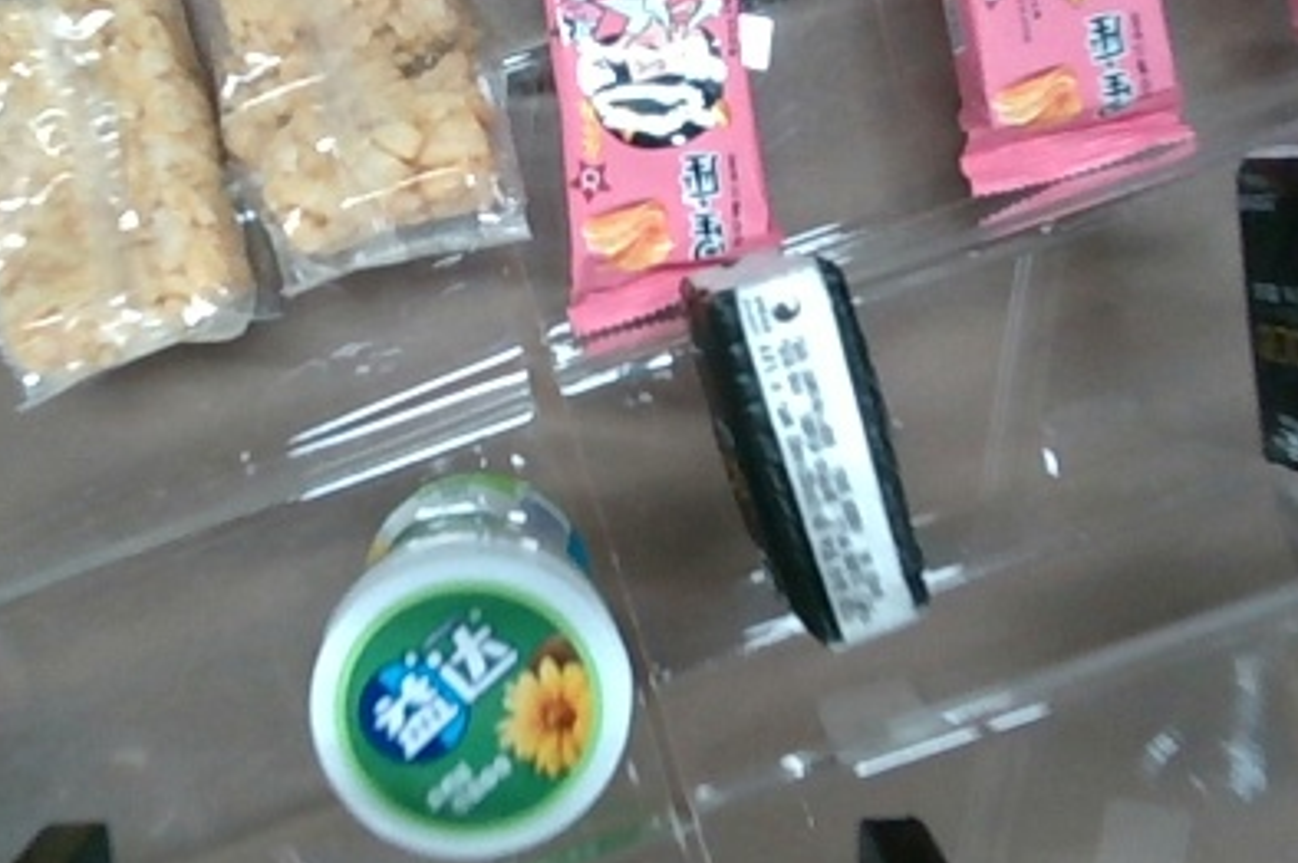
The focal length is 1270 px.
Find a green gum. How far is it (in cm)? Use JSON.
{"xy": [469, 703], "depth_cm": 21.6}
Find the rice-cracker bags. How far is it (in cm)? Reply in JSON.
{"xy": [97, 205], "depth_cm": 33.2}
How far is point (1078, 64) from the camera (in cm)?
31.4
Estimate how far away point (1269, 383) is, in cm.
28.8
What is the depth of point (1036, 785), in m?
0.401
